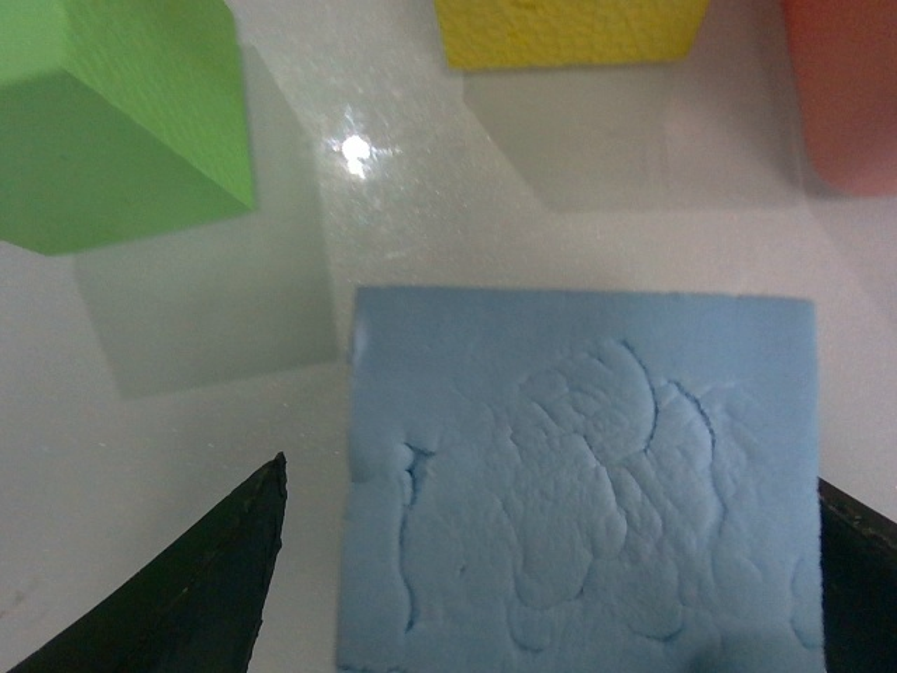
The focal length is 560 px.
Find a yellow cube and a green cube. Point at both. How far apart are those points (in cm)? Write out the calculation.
Yellow cube: pixel (487, 34), depth ≈ 13.6 cm
Green cube: pixel (126, 140), depth ≈ 11.3 cm
Offset in the image plane ≈ 8.3 cm
Depth offset = 13.6 - 11.3 = 2.3 cm
Distance = √(offset in the image plane² + depth offset²) = √(8.3² + 2.3²) = 8.6 cm
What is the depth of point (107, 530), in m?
0.15
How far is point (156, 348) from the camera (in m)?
0.16
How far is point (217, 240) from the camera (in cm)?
16.2
